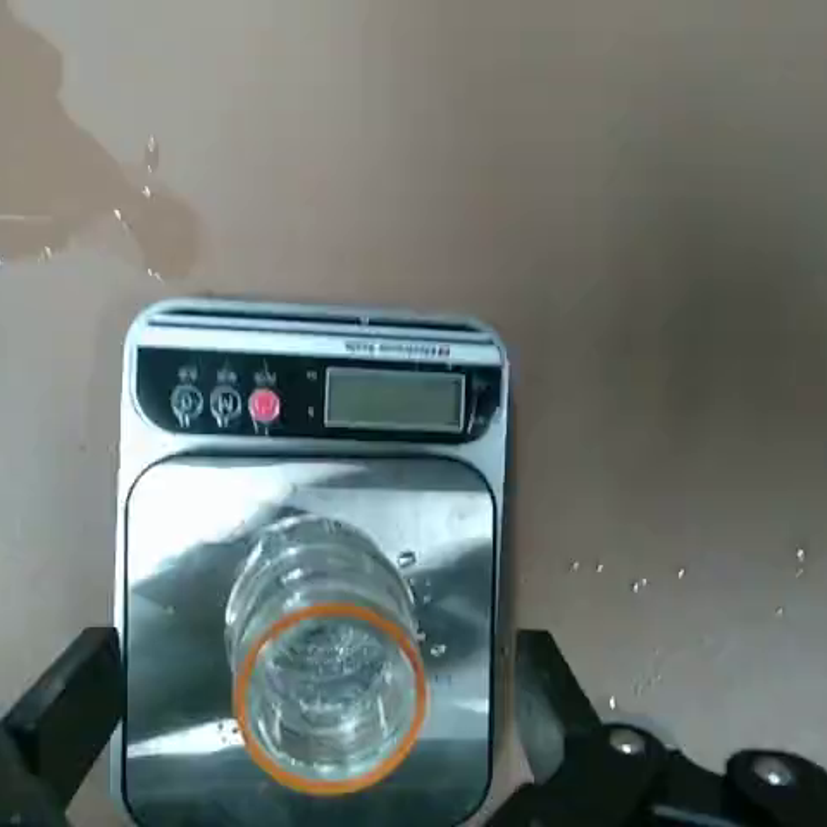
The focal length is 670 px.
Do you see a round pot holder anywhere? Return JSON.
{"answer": false}
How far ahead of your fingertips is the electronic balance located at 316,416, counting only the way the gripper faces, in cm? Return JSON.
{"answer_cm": 10.5}
